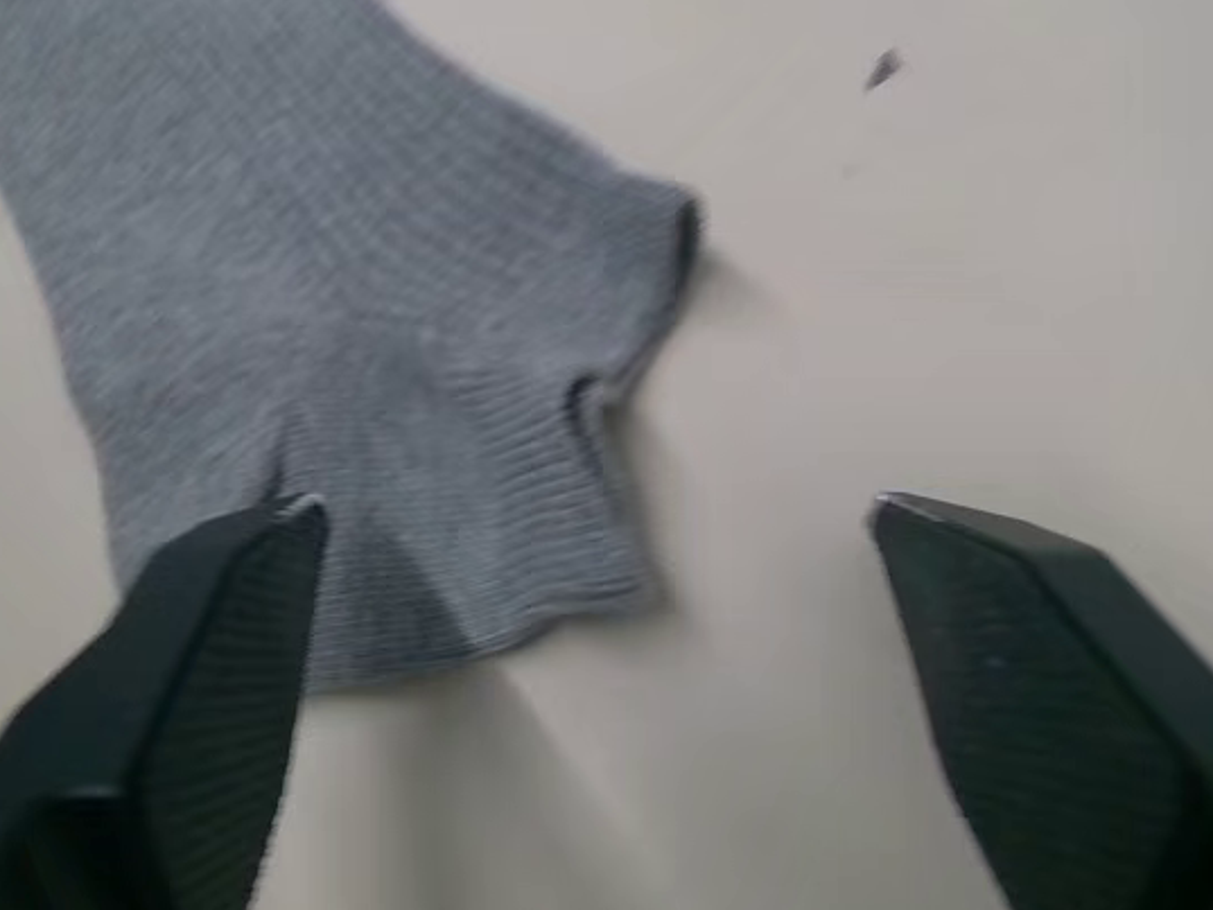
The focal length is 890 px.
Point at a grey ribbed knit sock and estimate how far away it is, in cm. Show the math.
Pixel: (342, 276)
Opposite edges: (59, 337), (577, 142)
Span in the image = √((577 - 59)² + (337 - 142)²) = 553 px
Actual span ≈ 8.7 cm
Depth = focal length × actual span / span in the image = 890 × 8.7 / 553 = 14.0 cm
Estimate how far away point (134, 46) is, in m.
0.161
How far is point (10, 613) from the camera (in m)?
0.124
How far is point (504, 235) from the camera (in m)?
0.124
